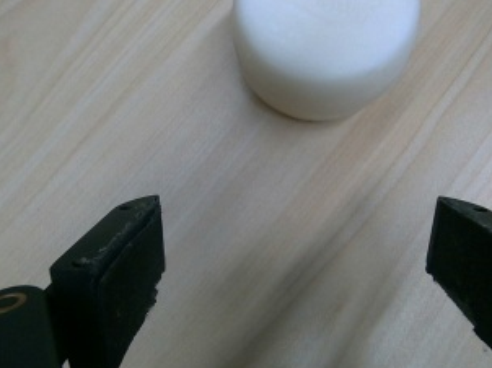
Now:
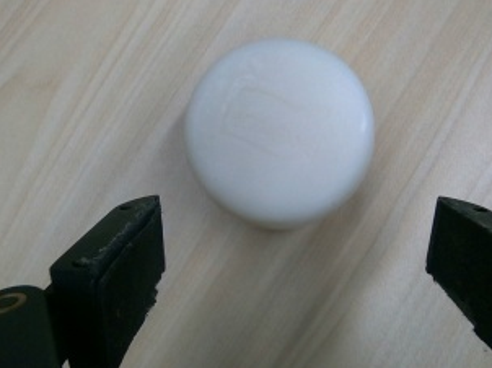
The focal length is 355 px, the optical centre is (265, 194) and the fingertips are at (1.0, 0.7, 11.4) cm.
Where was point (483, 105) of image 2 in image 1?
out of view
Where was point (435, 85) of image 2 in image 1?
[473, 13]
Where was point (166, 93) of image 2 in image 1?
out of view
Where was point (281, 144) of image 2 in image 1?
[330, 9]
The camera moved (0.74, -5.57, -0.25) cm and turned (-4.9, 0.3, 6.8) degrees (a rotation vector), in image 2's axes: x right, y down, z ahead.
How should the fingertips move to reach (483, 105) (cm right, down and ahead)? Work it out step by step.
Match in image 1: out of view, so can't triangulate
Estimated depth ~ 14.5 cm
Right of the camera = (x - centre x) * depth / focal length = (483 - 265) * 14.5 / 355 = 8.9 cm
Down from the camera = (y - centre y) * depth / focal length = (105 - 194) * 14.5 / 355 = -3.6 cm
Offset = (right, down, depth) - fingertips = (8.9, -3.6, 14.5) - (1.0, 0.7, 11.4) = (7.9, -4.3, 3.1) cm
Would the fingertips close on that exact spot? no
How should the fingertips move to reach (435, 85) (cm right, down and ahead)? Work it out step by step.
Match in image 1: (473, 13)
Lens distortion: small
Corrected for the turn = (473, 13) rotated by (4.9, -0.3, -6.8) degrees = (456, -51)
Parallax in y = -51 - 85 = -136 px
Pixels from centre = -51 - 194 = -245 px
Depth = (focal length * move down - pixels from centre * move ahead) / parallax = (355 * (-5.57) - (-245) * (-0.25)) / (-136) = (-1977.35 - 61.25) / (-136) = -2038.6 / (-136) = 15.0 cm
Right of the camera = (x - centre x) * depth / focal length = (435 - 265) * 15.0 / 355 = 7.2 cm
Down from the camera = (y - centre y) * depth / focal length = (85 - 194) * 15.0 / 355 = -4.6 cm
Offset = (right, down, depth) - fingertips = (7.2, -4.6, 15.0) - (1.0, 0.7, 11.4) = (6.2, -5.3, 3.6) cm
Would the fingertips close on that exact spot? no
